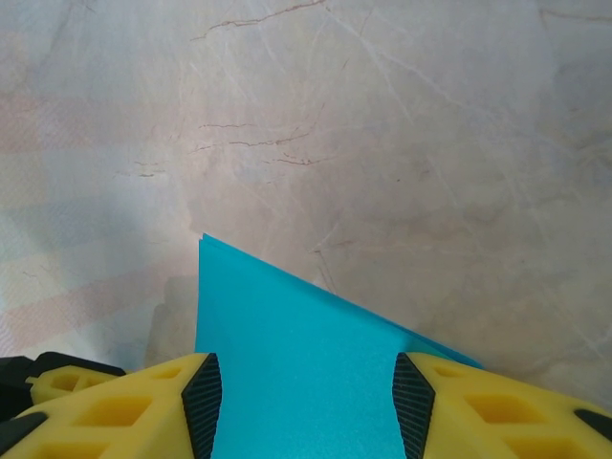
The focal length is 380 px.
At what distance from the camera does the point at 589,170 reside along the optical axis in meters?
0.062

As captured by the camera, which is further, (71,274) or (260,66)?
(71,274)

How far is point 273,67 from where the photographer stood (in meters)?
0.097

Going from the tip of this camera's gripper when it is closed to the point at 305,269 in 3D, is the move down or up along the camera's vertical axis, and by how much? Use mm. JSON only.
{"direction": "up", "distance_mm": 24}

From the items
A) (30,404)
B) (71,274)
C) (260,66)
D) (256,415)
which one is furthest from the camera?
(71,274)

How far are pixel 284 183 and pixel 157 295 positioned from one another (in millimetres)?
90

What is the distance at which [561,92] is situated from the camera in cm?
6.2

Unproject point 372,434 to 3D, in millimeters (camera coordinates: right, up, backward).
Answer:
(20, -56, -103)

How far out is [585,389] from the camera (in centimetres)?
7.0

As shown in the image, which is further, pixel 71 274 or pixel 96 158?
pixel 71 274

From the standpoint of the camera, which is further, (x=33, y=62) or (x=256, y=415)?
(x=33, y=62)

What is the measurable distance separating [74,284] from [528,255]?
229 millimetres

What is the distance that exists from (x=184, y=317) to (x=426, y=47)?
0.418 feet

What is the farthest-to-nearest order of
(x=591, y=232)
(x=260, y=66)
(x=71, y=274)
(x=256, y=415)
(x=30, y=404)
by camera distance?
1. (x=71, y=274)
2. (x=30, y=404)
3. (x=256, y=415)
4. (x=260, y=66)
5. (x=591, y=232)

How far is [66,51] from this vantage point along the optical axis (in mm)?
160

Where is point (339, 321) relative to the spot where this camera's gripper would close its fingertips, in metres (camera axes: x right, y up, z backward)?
(0.009, 0.010, -0.009)

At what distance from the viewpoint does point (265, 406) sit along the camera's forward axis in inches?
5.10

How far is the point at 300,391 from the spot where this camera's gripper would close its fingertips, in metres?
0.028

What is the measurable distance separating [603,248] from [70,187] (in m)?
0.212

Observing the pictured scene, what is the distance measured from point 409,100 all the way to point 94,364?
0.186m

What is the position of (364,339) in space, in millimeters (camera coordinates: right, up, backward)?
(17, -28, -98)

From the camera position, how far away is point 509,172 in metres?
0.070

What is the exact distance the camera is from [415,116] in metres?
0.078

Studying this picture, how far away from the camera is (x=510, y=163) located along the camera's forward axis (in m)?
0.069

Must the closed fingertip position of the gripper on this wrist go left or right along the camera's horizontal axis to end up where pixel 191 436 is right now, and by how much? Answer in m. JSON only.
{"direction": "left", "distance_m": 0.023}

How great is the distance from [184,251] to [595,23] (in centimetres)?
12.8

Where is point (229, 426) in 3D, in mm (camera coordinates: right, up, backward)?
(-28, -77, -147)
